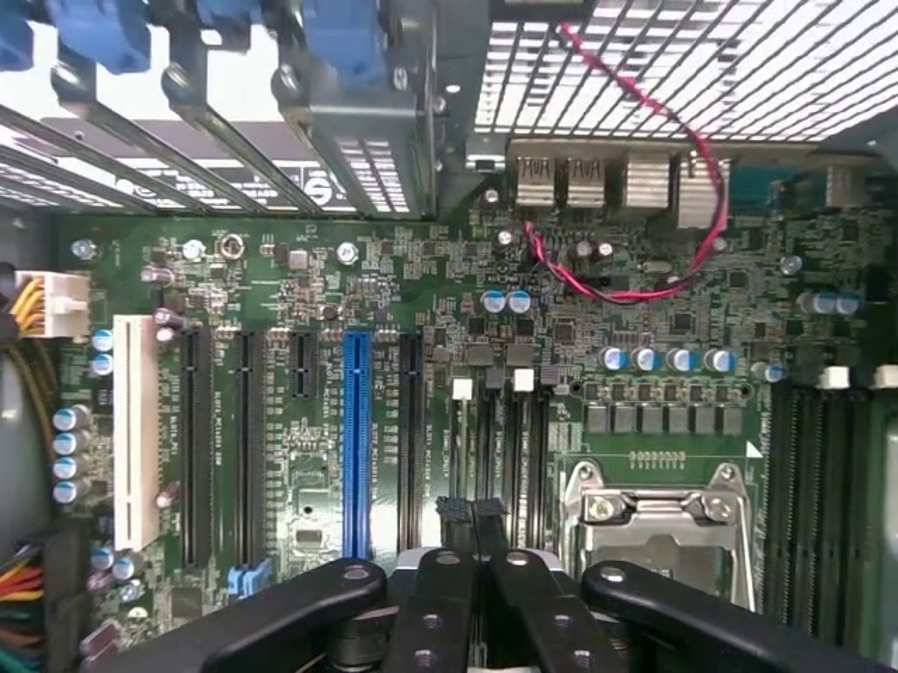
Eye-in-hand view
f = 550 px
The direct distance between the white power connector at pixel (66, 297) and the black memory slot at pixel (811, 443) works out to 28.2 centimeters.
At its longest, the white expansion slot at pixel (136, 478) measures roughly 8.5 centimeters.
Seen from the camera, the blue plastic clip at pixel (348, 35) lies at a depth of 8.9 centimeters.
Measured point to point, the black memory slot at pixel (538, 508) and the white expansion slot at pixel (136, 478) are 14.9 centimeters apart.
